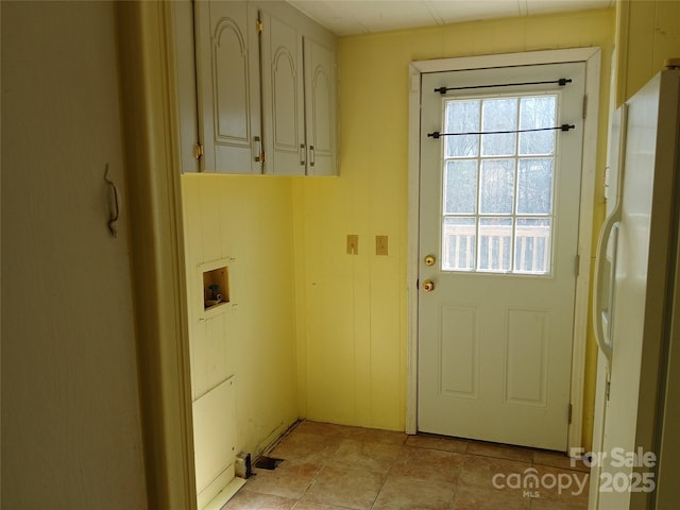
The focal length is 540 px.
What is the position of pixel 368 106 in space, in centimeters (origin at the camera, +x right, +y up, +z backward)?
(16, 85, -309)

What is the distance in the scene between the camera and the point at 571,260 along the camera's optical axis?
9.32 ft

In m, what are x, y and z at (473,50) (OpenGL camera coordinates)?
(0.71, 1.09, -2.88)

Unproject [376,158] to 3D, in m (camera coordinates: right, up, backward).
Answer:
(0.21, 0.55, -3.12)

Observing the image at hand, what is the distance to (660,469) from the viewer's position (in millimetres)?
1117

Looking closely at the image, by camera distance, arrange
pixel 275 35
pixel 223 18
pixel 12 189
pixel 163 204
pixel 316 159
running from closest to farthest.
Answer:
pixel 12 189 < pixel 163 204 < pixel 223 18 < pixel 275 35 < pixel 316 159

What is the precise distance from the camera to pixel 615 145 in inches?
64.5

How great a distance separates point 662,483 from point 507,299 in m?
1.90

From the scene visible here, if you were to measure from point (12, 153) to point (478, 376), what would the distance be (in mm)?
2878

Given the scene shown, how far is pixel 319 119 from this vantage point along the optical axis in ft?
9.41

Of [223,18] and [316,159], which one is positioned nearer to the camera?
[223,18]

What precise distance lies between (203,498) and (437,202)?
1916 mm

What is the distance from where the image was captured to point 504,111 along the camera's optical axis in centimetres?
287

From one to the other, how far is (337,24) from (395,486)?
2391mm

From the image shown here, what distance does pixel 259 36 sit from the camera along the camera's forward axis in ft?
7.32

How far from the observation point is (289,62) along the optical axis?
2.50 metres

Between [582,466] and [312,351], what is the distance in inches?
64.7

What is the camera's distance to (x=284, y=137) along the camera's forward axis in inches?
97.3

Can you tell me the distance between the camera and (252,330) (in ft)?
9.60

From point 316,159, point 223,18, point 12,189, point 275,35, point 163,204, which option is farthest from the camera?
point 316,159

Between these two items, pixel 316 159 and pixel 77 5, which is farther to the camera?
pixel 316 159

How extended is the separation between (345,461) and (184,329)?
92.2 inches

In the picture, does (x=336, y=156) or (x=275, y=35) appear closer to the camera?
(x=275, y=35)
